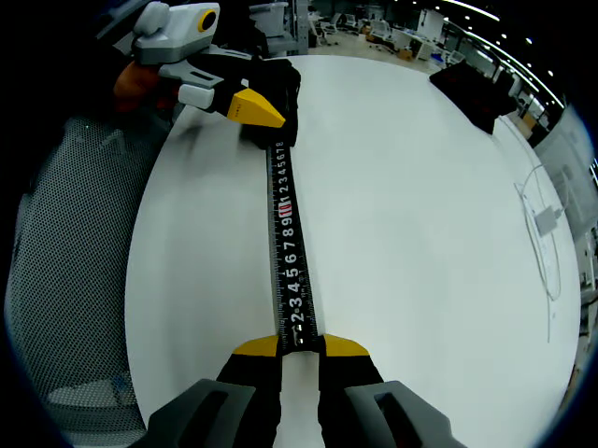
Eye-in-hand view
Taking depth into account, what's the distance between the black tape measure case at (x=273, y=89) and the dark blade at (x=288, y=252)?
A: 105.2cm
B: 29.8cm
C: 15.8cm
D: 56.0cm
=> C
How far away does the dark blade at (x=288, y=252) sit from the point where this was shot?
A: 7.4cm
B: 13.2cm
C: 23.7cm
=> B
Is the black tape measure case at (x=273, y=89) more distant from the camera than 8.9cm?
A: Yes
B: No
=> A
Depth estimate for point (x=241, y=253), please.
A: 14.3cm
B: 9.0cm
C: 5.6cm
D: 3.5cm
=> A
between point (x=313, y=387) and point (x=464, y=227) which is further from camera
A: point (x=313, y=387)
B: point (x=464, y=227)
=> B
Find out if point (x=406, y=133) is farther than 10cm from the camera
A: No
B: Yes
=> B
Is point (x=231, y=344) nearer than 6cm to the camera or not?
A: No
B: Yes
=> A
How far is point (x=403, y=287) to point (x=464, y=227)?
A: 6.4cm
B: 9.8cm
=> B
